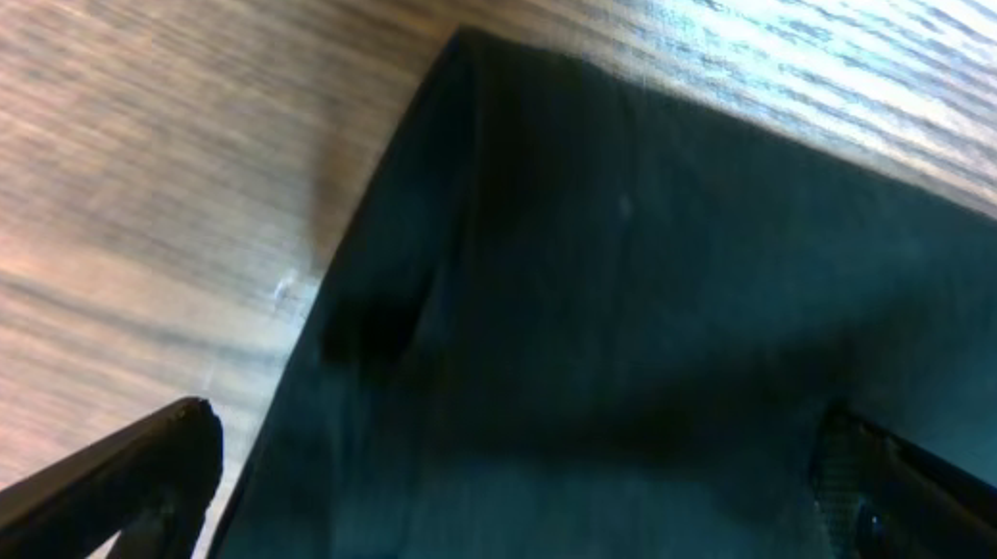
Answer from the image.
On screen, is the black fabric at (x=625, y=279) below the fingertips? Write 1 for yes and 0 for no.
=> 0
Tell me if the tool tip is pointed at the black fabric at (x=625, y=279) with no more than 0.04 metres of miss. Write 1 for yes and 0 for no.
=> 1
